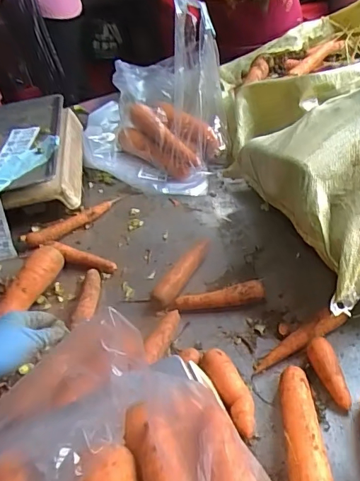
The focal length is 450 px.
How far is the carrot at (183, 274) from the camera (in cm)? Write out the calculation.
Edge pixels: (206, 240), (156, 304)
True size ~ 13.8 cm
Apparent size = sqrt((206 - 156)**2 + (304 - 240)**2) = 81 px
Distance from the camera = focal length * true size / apparent size = 450 * 13.8 / 81 = 76.7 cm
